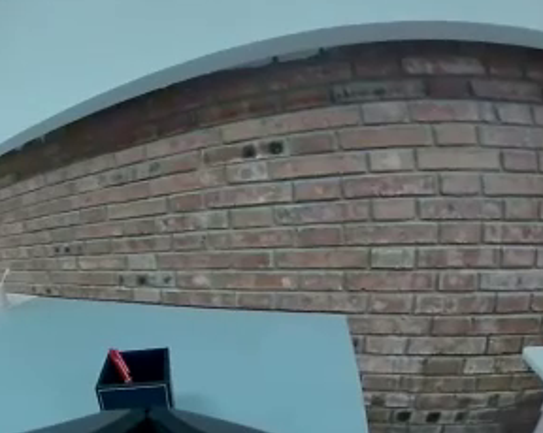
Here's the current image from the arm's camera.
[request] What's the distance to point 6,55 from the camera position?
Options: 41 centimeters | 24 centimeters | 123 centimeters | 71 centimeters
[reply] 71 centimeters
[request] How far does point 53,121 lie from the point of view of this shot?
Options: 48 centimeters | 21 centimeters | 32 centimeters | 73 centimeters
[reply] 73 centimeters
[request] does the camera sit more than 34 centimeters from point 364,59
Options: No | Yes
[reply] Yes
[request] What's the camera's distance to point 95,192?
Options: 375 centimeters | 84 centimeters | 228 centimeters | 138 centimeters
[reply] 84 centimeters
